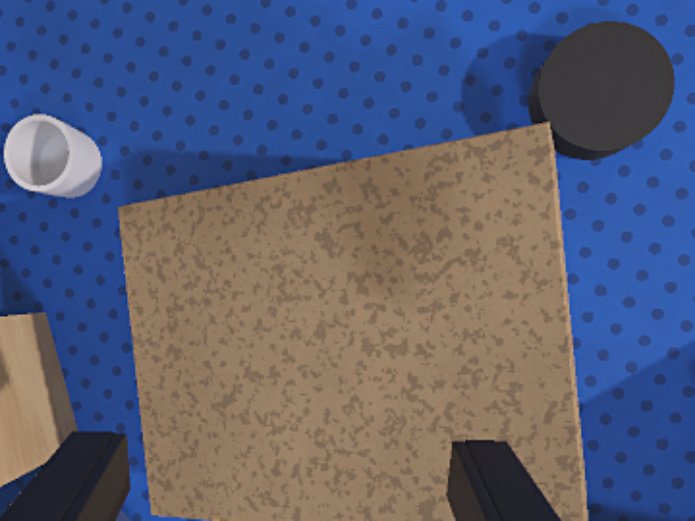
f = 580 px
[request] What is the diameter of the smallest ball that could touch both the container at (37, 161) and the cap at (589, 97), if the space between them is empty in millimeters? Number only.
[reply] 193
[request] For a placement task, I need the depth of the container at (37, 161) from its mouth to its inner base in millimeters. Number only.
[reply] 21
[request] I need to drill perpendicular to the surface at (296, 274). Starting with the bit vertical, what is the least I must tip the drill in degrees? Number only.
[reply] 16
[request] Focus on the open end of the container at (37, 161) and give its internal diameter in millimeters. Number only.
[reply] 28
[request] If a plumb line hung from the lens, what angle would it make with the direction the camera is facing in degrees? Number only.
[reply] 5
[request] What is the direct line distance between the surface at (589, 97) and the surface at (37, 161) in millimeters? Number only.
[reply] 242
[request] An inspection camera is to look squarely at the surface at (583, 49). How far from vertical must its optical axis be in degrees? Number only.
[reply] 0
